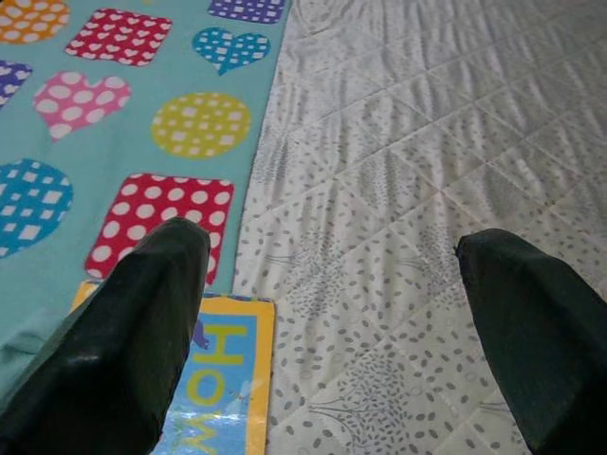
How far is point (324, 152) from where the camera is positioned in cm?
53.2

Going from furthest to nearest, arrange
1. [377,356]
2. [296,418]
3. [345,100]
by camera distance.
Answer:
[345,100] > [377,356] > [296,418]

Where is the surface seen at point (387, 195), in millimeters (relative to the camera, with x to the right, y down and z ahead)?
(108, -37, 498)

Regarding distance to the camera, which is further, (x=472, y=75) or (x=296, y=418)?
(x=472, y=75)

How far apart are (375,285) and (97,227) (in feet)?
1.033

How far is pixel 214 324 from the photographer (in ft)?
1.233

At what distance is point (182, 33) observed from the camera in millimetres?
666

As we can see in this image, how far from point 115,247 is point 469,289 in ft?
1.325

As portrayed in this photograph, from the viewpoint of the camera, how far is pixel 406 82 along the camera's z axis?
2.102 feet

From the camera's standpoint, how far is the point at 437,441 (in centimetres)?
34.3

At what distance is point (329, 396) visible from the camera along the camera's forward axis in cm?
35.7

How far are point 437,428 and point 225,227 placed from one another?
294mm

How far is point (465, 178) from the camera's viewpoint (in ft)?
1.730

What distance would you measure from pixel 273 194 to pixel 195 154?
120mm

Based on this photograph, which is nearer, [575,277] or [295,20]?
[575,277]

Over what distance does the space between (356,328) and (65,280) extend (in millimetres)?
299

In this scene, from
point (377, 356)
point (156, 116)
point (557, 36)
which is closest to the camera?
point (377, 356)

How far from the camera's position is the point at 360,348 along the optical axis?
0.384 m

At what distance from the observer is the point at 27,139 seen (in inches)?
19.63

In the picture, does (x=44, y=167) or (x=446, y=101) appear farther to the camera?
(x=446, y=101)

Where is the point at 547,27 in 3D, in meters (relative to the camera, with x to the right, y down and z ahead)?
(0.508, -0.412, 0.805)

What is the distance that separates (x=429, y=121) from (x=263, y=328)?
0.405 meters

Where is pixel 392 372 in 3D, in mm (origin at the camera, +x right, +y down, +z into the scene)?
(86, 143, 374)
